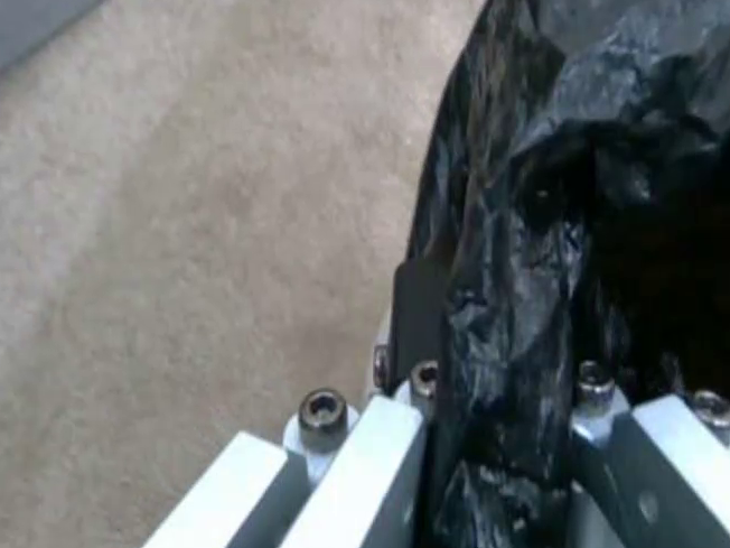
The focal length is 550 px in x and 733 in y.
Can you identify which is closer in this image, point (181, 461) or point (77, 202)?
point (181, 461)

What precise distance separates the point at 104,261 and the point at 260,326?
0.122 m

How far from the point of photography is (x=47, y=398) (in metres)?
0.393

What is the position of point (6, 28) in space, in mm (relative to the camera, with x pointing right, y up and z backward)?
(-288, 149, -473)

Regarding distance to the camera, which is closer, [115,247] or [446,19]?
[115,247]

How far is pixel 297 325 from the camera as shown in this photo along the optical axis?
0.459 metres

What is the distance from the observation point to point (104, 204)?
0.464 m

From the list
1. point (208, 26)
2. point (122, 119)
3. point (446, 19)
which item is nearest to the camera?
point (122, 119)

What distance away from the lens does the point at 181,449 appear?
15.66 inches

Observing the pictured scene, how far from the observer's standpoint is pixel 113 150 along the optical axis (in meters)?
0.487

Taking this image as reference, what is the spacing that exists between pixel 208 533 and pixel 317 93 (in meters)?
0.528

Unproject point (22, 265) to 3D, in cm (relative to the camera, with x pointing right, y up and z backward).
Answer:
(-24.6, 0.5, -42.8)

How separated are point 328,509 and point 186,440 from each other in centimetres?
35.1

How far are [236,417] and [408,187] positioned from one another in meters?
0.239

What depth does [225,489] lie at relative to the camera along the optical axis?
81 millimetres

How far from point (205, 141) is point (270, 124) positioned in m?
0.062

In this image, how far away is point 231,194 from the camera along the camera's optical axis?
497 millimetres

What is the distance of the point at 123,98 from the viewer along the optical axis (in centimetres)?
51.2

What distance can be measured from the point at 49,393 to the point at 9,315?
55 mm

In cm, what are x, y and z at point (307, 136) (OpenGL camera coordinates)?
(-5.4, 10.2, -54.7)

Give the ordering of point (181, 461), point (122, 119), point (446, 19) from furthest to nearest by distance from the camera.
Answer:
1. point (446, 19)
2. point (122, 119)
3. point (181, 461)

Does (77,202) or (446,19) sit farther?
(446,19)

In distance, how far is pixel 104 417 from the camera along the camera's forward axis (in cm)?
39.6
